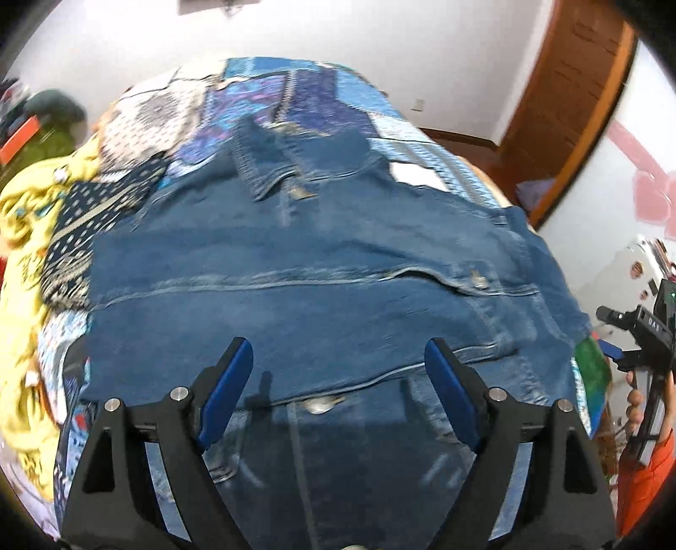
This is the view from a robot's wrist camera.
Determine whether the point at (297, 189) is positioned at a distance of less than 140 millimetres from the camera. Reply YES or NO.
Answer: NO
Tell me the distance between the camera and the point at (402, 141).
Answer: 453 millimetres
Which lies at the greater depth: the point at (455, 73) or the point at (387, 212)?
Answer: the point at (455, 73)
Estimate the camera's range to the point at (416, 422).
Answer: 138 millimetres
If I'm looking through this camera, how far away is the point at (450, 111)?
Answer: 1493 millimetres
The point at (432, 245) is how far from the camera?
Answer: 258 millimetres
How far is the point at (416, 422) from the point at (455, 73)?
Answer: 1925 millimetres
